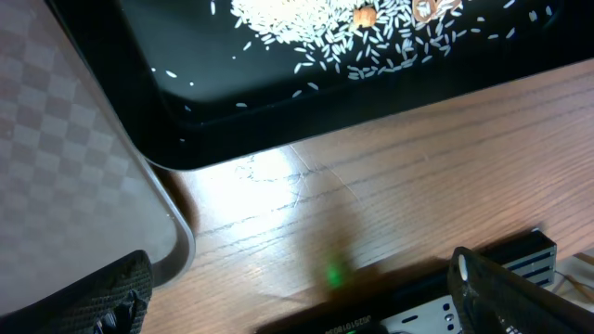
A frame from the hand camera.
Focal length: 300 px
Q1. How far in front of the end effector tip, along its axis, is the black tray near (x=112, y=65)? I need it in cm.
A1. Around 7.8 centimetres forward.

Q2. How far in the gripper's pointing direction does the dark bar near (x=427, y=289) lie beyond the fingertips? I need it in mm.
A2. 139 millimetres in the pointing direction.

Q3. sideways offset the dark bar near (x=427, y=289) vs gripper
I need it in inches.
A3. Approximately 4.9 inches right.

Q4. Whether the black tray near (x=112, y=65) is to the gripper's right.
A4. No.

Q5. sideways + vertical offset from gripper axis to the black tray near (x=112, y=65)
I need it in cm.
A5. It's 8.8 centimetres left and 5.5 centimetres up in the gripper's frame.

